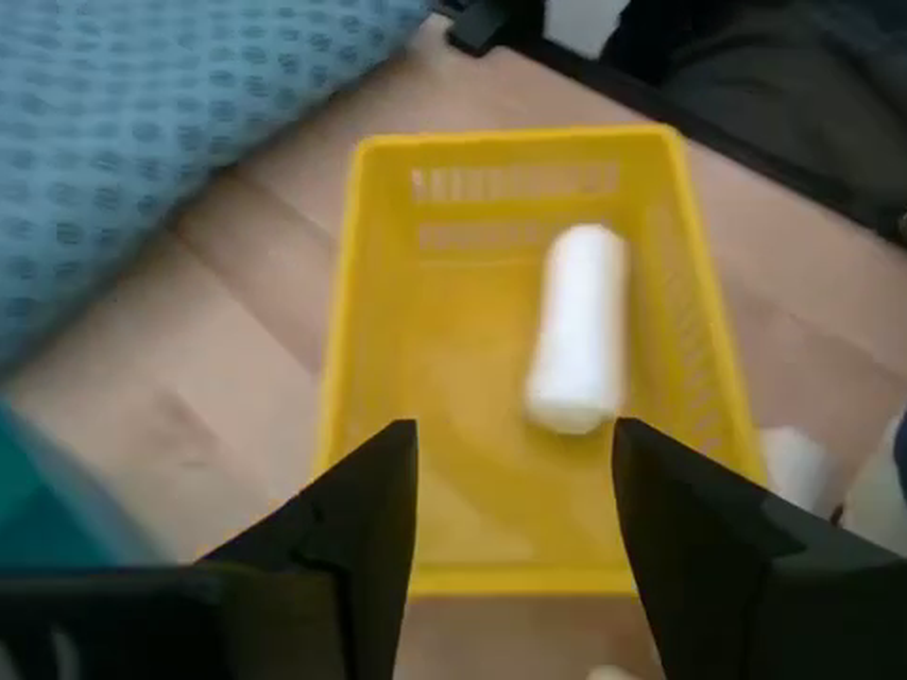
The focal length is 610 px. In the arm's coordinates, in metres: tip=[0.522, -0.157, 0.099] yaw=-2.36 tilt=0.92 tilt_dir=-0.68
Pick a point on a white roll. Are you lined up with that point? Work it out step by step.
White roll: at (579, 354)
Spot straight below the gripper: (532, 569)
Offset right in the image ≈ 0.021 m
Offset up in the image ≈ 0.064 m
Image right, in the arm's axes = (cos(yaw), sin(yaw)) = (cos(-2.36), sin(-2.36)) = (-0.710, -0.704)
Image up, in the arm's axes = (-sin(yaw), cos(yaw)) = (0.704, -0.710)
Move = offset right · image right + offset up · image up = 0.021 · (-0.710, -0.704) + 0.064 · (0.704, -0.710) = (0.030, -0.060) m
Goal = tip + move = (0.522, -0.157) + (0.030, -0.060) = (0.552, -0.217) m
Length of the move = √(0.030² + (-0.060)²) = 0.067 m
Lined up (within 0.02 m)? 0.067 ≥ 0.02, so no
